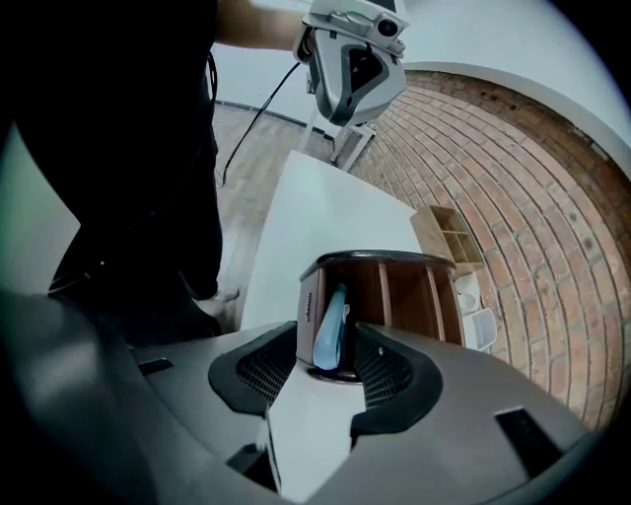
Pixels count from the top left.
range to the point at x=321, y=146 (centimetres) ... 221.0
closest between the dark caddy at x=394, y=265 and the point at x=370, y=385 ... point at x=370, y=385
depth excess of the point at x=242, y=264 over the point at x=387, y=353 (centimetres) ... 85.9
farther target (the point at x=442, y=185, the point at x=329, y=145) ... point at x=329, y=145
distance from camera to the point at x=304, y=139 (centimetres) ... 121.6
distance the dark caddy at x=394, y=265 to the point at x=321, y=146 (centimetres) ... 273.0
